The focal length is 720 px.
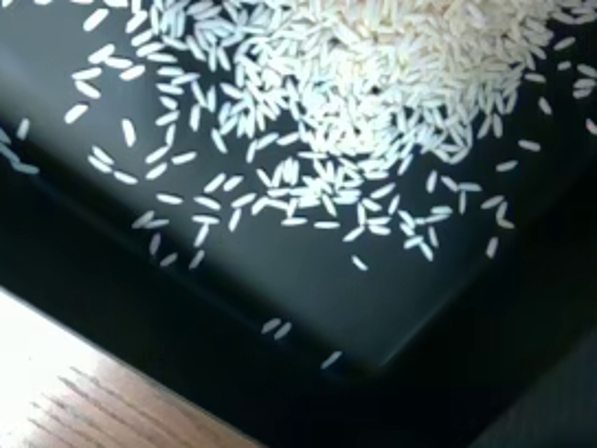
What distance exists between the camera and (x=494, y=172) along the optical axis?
0.652 ft

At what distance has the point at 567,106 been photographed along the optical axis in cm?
19.5

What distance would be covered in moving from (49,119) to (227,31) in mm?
49

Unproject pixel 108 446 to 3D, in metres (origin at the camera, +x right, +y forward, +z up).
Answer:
(-0.058, 0.218, -0.069)

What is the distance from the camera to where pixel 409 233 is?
0.202 metres

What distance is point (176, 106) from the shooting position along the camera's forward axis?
0.180m

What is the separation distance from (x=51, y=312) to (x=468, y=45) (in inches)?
4.74

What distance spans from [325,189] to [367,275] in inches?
1.15

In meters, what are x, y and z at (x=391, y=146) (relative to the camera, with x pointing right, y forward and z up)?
(0.025, 0.192, 0.021)

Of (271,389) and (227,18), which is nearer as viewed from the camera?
(227,18)

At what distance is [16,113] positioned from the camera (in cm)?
17.6

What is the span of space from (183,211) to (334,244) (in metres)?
0.043

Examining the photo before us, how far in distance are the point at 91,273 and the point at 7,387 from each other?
0.185ft

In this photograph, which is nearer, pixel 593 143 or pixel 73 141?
pixel 73 141

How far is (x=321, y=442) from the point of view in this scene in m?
0.194

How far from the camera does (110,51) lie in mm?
174

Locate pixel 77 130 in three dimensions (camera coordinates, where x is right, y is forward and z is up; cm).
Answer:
(-5.5, 17.9, 2.3)

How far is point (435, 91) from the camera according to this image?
188 millimetres

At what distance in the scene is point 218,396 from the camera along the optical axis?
177 millimetres

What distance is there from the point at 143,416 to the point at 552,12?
16.3 centimetres

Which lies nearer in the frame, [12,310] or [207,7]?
[207,7]
